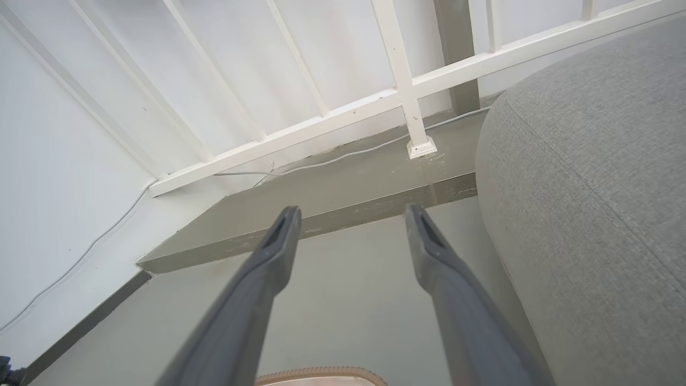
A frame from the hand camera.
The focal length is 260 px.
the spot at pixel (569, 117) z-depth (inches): 8.7
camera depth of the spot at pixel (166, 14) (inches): 28.6
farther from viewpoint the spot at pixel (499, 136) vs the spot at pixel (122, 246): spot at pixel (122, 246)
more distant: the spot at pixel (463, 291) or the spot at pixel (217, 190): spot at pixel (217, 190)
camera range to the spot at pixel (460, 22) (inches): 25.6
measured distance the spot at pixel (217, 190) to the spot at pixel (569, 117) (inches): 39.2
